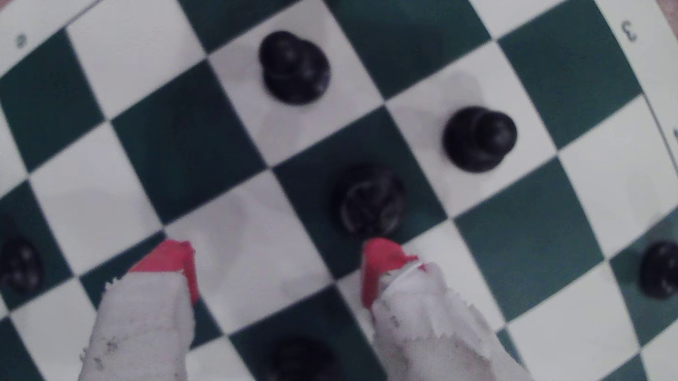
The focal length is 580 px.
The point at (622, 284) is 0 in above the table.
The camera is 6 in above the table.
